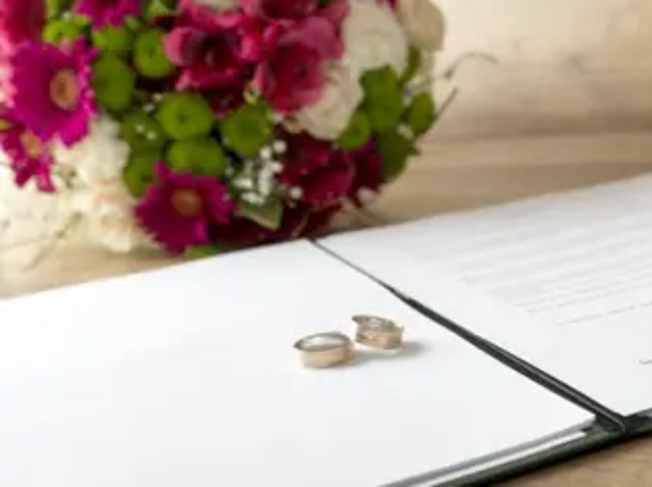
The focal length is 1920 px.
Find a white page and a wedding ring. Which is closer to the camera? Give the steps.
White page: pixel (575, 286), depth ≈ 70.9 cm
Wedding ring: pixel (326, 350), depth ≈ 62.5 cm
Comparison: 62.5 < 70.9
Closer to the camera: wedding ring
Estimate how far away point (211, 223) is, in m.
0.826
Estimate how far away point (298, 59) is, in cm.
80.1
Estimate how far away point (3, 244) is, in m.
0.878
